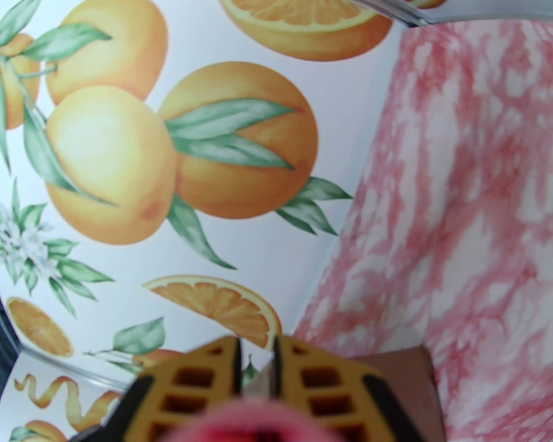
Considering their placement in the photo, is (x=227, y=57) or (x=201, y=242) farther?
(x=201, y=242)

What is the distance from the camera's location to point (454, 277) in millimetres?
221

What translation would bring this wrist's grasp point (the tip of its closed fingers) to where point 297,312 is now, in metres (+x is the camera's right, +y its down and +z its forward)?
(0.085, 0.193, 0.541)

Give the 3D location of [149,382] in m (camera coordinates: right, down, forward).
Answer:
(-0.027, 0.043, 0.056)

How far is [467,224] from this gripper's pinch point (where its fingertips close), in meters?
0.238

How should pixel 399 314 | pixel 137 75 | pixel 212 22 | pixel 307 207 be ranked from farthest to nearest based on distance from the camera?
pixel 307 207 → pixel 137 75 → pixel 212 22 → pixel 399 314

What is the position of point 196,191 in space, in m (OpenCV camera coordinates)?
(-0.108, -0.027, 0.489)

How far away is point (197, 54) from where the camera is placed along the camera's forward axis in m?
0.389

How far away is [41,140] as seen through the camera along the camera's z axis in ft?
1.379

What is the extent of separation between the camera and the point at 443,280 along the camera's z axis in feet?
0.771

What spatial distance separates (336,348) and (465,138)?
363 millimetres

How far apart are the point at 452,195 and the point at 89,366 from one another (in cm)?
110.0

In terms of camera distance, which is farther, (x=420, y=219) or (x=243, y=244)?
(x=243, y=244)

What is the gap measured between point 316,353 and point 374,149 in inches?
16.47

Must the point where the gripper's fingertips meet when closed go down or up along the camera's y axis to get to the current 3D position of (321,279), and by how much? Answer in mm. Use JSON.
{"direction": "down", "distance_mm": 93}

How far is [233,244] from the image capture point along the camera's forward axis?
1.775 feet

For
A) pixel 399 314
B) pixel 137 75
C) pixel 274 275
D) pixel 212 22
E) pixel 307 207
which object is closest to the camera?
pixel 399 314

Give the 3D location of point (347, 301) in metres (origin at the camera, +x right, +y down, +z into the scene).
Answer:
(0.140, 0.150, 0.424)

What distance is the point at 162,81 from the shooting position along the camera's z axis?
0.403 meters

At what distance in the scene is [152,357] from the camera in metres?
0.703

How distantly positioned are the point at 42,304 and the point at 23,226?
0.273m

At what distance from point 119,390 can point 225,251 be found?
748mm

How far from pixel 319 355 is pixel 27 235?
0.723m

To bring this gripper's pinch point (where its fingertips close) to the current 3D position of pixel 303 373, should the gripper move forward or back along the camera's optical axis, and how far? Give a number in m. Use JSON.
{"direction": "back", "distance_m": 0.023}

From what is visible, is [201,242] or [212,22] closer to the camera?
[212,22]

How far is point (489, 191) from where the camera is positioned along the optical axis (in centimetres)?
19.4

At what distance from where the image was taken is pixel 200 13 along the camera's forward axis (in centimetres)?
35.8
